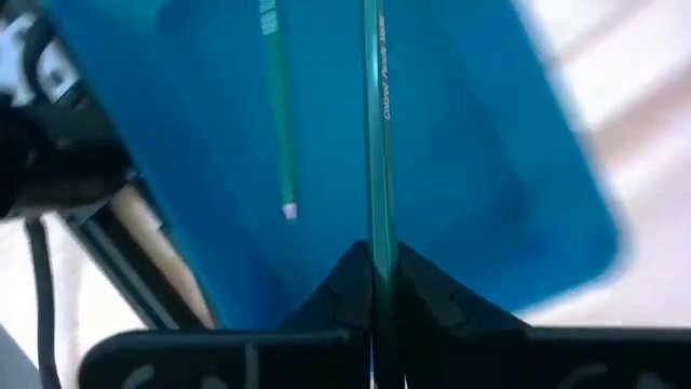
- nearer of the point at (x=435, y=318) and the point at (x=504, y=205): The point at (x=435, y=318).
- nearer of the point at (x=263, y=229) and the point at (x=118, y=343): The point at (x=118, y=343).
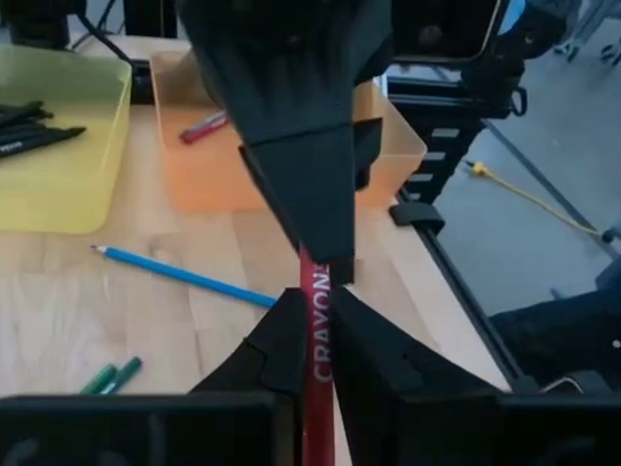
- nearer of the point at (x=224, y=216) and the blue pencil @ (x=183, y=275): The blue pencil @ (x=183, y=275).
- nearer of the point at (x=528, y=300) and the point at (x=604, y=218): The point at (x=528, y=300).
